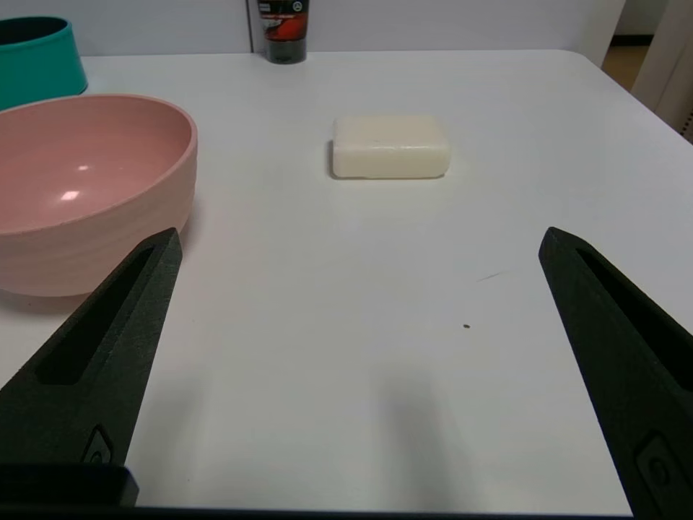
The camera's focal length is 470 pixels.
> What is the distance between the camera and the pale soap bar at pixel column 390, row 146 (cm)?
34.0 centimetres
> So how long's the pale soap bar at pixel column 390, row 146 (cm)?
8.6 centimetres
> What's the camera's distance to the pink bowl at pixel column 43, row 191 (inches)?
12.0 inches
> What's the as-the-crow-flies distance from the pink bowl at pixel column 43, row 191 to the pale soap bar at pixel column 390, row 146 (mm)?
238 millimetres
